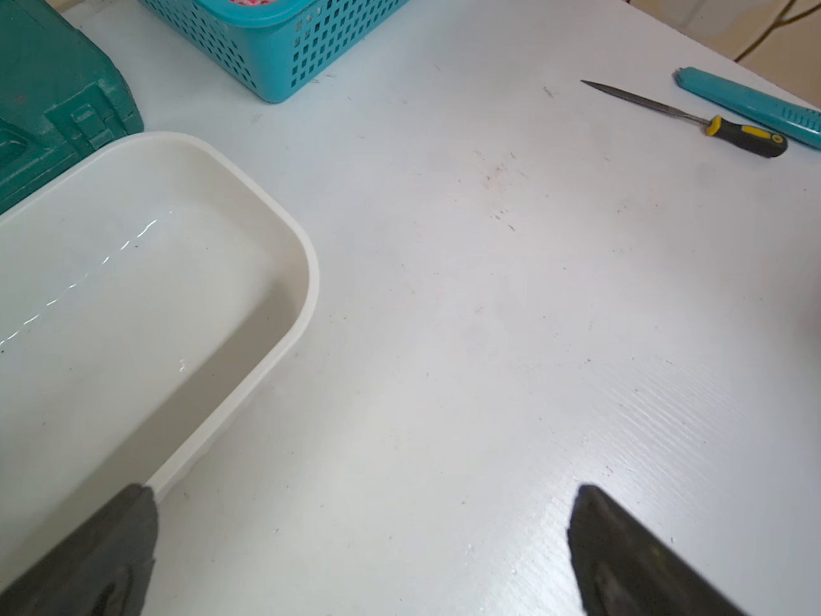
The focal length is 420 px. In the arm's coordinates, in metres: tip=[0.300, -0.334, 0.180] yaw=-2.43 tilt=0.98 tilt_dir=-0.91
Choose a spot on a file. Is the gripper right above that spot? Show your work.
File: pixel (678, 116)
Going straight down, the gripper lands at: (341, 511)
Error right in the picture ≈ 0.294 m
Error up in the picture ≈ 0.292 m
Picture right, in the arm's axes = (cos(yaw), sin(yaw)) = (cos(-2.43), sin(-2.43)) = (-0.757, -0.653)
Picture up, in the arm's axes = (-sin(yaw), cos(yaw)) = (0.653, -0.757)
Move = error right × picture right + error up × picture up = 0.294 × (-0.757, -0.653) + 0.292 × (0.653, -0.757) = (-0.032, -0.413) m
New position = tip + move = (0.300, -0.334) + (-0.032, -0.413) = (0.268, -0.747) m
Distance to move = √((-0.032)² + (-0.413)²) = 0.414 m
Lined up (within 0.02 m)? 0.414 ≥ 0.02, so no
